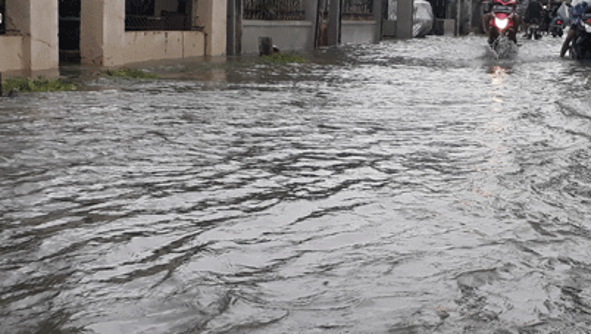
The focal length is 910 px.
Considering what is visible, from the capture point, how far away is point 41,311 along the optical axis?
3170mm

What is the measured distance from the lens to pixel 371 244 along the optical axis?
4.09 meters

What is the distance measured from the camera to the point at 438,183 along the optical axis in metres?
5.49

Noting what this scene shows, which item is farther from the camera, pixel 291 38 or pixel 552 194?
pixel 291 38

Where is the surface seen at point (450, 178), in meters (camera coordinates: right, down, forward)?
(0.97, 0.07, 5.63)

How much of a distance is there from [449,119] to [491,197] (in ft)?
11.7

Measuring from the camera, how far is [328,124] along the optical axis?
26.5 ft

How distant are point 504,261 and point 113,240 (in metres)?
1.70

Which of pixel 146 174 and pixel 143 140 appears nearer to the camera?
pixel 146 174

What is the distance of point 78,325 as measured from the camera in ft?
9.97

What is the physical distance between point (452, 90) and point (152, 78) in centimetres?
385

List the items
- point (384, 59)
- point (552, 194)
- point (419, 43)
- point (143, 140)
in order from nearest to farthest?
point (552, 194)
point (143, 140)
point (384, 59)
point (419, 43)

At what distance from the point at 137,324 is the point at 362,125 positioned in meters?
5.21

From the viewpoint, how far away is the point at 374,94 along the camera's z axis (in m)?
10.8

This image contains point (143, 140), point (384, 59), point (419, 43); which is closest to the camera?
point (143, 140)

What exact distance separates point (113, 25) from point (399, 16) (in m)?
19.9

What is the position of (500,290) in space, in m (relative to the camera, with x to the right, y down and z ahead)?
(0.79, 0.47, 3.46)

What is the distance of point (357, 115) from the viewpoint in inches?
347

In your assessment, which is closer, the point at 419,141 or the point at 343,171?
the point at 343,171

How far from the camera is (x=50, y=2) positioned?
38.5ft

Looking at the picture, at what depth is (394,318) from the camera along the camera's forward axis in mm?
3152

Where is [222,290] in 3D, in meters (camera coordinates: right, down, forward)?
(-0.27, 0.46, 3.43)

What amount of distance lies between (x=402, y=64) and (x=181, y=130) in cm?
1032
